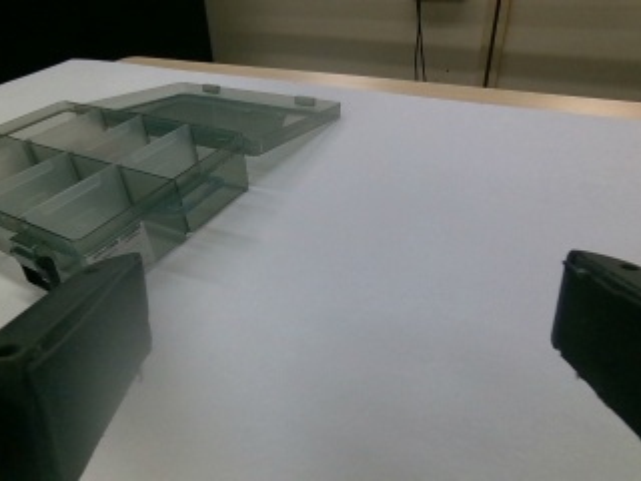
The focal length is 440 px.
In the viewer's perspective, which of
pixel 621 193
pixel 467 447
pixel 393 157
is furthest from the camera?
pixel 393 157

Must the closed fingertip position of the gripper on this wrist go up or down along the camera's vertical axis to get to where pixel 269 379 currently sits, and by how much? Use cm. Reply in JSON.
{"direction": "down", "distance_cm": 5.2}

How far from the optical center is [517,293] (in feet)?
0.691

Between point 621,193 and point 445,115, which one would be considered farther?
point 445,115

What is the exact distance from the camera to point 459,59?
1442 millimetres

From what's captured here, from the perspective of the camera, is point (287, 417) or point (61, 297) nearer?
point (61, 297)

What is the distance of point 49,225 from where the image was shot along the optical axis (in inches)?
8.81

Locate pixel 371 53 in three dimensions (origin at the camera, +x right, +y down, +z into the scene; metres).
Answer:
(0.178, -0.654, 1.519)

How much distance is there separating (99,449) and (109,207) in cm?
13.8

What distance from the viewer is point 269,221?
0.890ft

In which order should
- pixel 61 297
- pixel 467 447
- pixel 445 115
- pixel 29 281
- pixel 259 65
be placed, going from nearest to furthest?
pixel 61 297, pixel 467 447, pixel 29 281, pixel 445 115, pixel 259 65

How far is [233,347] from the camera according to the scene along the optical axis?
195 mm

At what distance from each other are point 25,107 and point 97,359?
1.733 feet

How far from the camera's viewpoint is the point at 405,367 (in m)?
0.181

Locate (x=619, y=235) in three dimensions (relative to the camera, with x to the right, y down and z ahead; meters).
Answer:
(0.164, -0.003, 0.240)

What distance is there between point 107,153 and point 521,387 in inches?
11.31

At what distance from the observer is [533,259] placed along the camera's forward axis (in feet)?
0.750

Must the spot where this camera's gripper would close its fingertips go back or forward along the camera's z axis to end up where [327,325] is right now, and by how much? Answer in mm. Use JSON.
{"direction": "forward", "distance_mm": 90}

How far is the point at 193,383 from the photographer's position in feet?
0.594

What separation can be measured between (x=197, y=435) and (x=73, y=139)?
26.5cm

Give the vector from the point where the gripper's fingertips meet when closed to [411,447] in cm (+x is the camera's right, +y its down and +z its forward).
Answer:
(2.6, 6.7, 4.2)

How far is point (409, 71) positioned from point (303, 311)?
1.474m

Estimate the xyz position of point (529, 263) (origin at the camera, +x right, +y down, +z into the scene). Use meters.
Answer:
(0.108, 0.012, 0.227)

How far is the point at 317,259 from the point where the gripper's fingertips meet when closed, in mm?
128

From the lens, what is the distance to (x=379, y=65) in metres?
1.534

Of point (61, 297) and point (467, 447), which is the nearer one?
point (61, 297)

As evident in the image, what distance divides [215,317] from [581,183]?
0.244 meters
